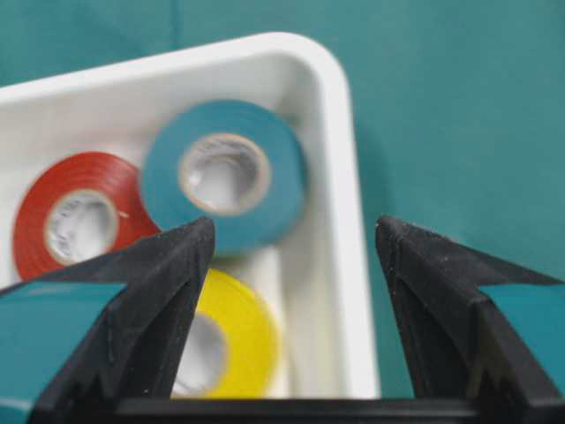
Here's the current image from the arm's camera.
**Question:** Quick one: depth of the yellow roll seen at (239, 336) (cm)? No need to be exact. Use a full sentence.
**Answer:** In this image, the depth of the yellow roll seen at (239, 336) is roughly 23 cm.

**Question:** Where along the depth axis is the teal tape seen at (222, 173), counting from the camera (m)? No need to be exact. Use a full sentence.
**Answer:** The range from the camera to the teal tape seen at (222, 173) is 0.26 m.

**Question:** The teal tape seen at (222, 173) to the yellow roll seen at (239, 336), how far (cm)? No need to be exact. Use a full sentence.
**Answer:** distance from the teal tape seen at (222, 173) to the yellow roll seen at (239, 336) is roughly 8 cm

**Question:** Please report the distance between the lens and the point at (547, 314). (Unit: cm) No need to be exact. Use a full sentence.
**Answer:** The range from the camera to the point at (547, 314) is 9 cm.

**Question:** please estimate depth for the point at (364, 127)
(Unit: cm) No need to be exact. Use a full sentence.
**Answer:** The depth of the point at (364, 127) is 26 cm.

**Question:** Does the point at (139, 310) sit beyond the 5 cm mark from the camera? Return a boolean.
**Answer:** true

